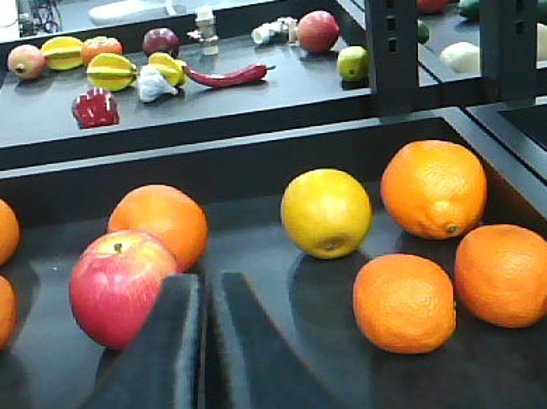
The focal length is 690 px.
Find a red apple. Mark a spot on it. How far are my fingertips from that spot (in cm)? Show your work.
Where the fingertips would meet: pixel (202, 326), depth ≈ 12.0 cm
Red apple: pixel (119, 272), depth ≈ 55.0 cm
Ahead = object depth − fingertip depth = 55.0 − 12.0 = 43.0 cm
Right of the fingertips ≈ -6.6 cm
Down from the fingertips ≈ 6.4 cm
Total distance = √(ahead² + right² + down²) = √(43.0² + (-6.6)² + 6.4²) = 44.0 cm
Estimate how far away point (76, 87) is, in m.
1.391
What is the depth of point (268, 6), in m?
1.532
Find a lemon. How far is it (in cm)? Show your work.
Pixel: (324, 205)
Edge pixels: (281, 213), (372, 213)
Apparent size = 372 − 281 = 91 px
Physical size ≈ 8.5 cm
Distance from the camera = focal length × physical size / apparent size = 690 × 8.5 / 91 = 64.5 cm
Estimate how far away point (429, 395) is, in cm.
48.5
